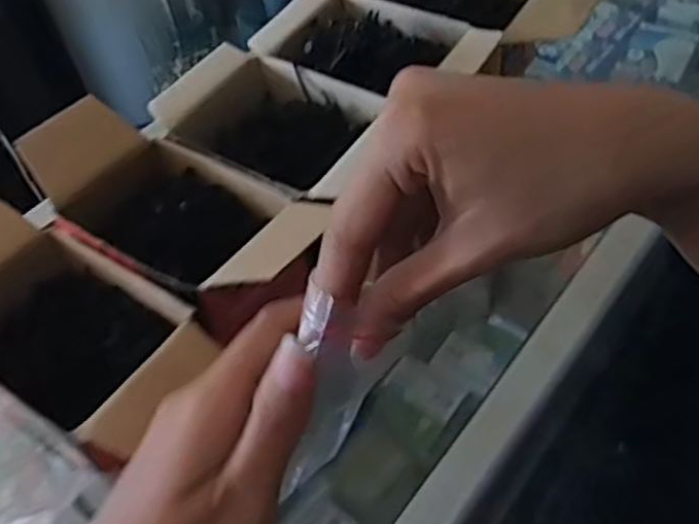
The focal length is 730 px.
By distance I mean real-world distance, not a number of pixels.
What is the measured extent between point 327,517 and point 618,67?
1.626ft

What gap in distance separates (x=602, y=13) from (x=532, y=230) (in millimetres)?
642

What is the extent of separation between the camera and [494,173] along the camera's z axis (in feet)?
0.651

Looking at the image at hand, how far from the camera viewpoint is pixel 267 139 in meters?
0.543

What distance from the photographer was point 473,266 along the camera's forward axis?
0.216 m

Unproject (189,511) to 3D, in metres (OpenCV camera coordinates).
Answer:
(-0.044, 0.068, 0.205)

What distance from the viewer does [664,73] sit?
2.174ft

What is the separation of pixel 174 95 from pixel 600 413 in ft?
1.550

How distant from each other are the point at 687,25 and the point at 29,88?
101.7cm

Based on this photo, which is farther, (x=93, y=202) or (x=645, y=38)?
(x=645, y=38)

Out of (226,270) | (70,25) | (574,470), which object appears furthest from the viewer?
(70,25)

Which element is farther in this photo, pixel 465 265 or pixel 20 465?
pixel 20 465

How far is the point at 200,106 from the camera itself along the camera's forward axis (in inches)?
19.19

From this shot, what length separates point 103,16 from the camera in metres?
1.350

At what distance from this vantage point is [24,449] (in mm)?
423

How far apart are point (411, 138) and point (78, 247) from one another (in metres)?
0.280

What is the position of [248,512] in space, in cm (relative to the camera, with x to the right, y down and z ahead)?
(-2.8, 7.1, 21.0)

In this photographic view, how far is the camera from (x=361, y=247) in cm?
21.9

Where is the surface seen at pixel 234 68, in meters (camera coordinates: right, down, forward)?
(-0.080, -0.135, 0.503)

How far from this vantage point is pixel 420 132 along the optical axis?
19.7 centimetres

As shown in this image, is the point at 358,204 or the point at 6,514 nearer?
the point at 358,204

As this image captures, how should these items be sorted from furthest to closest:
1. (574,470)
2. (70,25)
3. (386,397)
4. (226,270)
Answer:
(70,25), (574,470), (386,397), (226,270)

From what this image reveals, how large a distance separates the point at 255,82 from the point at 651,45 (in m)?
0.424
